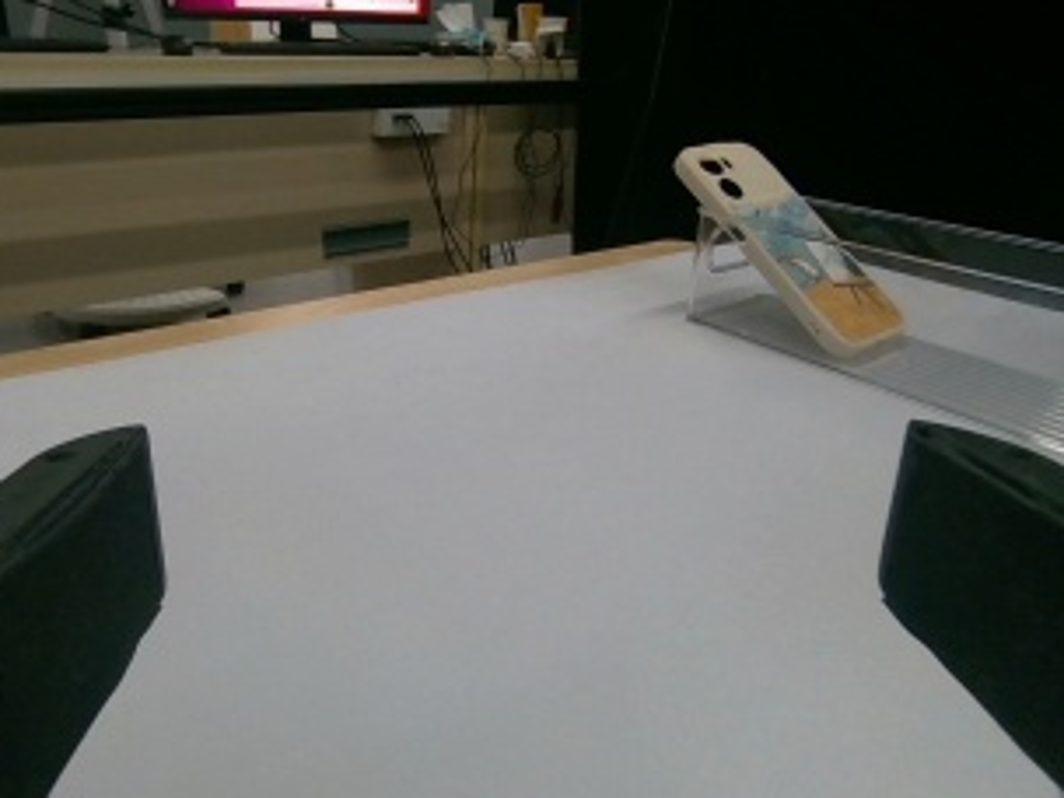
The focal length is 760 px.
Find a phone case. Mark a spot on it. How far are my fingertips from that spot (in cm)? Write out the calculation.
Where the fingertips would meet: at (503, 456), depth ~ 11.4 cm
Phone case: at (841, 306), depth ~ 44.6 cm
Forward = object depth - fingertip depth = 44.6 - 11.4 = 33.2 cm
Right of the fingertips ~ 22.8 cm
Down from the fingertips ~ -6.7 cm
Total distance = sqrt(forward**2 + right**2 + down**2) = sqrt(33.2**2 + 22.8**2 + (-6.7)**2) = 40.8 cm
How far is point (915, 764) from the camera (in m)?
0.20
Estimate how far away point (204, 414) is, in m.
0.37
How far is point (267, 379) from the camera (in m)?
0.40
